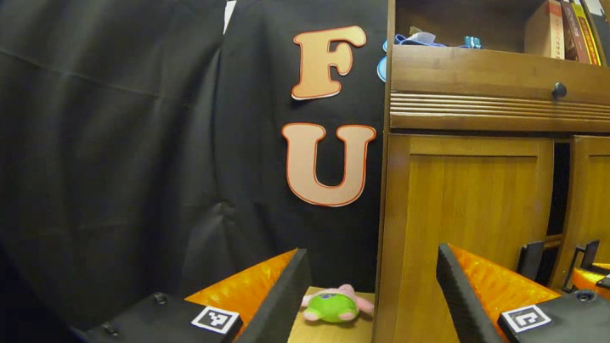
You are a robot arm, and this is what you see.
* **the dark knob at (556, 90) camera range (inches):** 10.3
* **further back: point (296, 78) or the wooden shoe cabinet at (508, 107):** point (296, 78)
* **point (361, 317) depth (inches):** 28.5
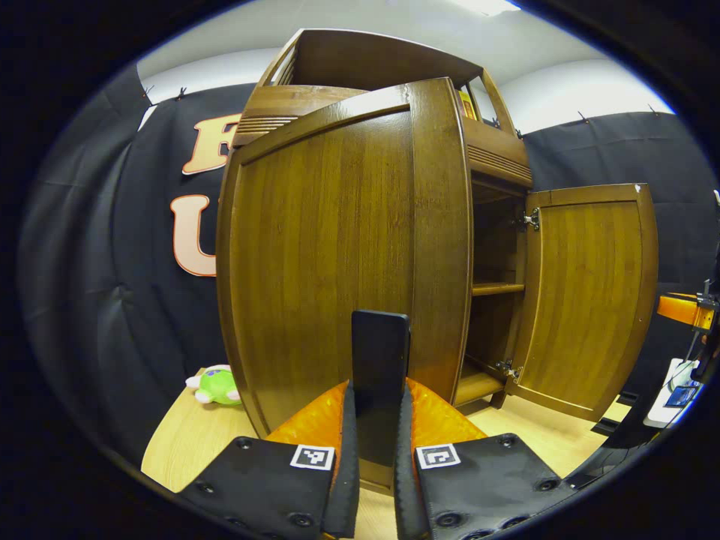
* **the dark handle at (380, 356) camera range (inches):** 4.1
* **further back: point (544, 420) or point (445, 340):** point (544, 420)
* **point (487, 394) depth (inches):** 17.4
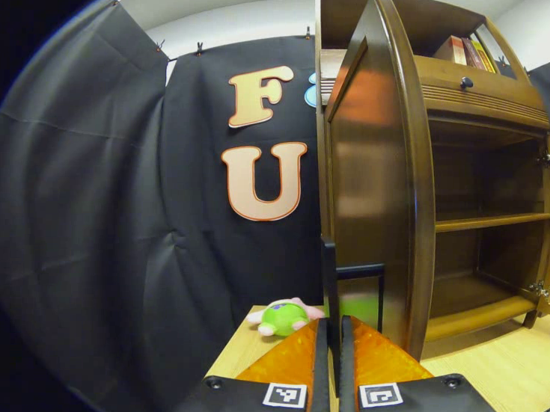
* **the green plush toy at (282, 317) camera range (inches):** 24.1
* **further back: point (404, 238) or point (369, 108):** point (369, 108)
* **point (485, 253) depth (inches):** 22.6
